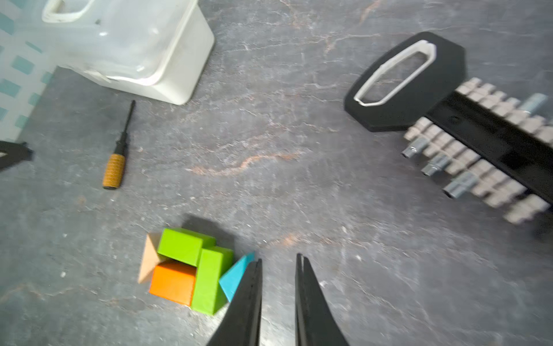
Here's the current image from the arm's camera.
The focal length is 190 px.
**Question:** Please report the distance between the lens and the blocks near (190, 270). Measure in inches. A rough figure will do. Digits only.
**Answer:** 9

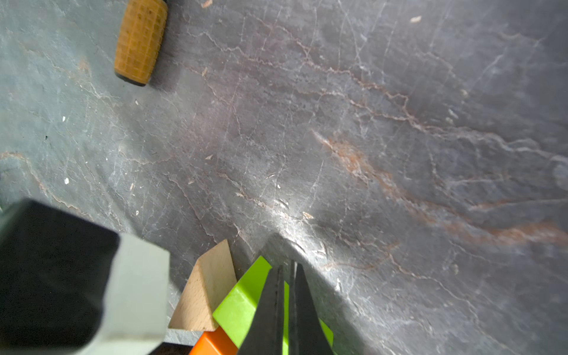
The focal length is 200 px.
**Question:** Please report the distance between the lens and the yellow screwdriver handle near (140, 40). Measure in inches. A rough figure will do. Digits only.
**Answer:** 5

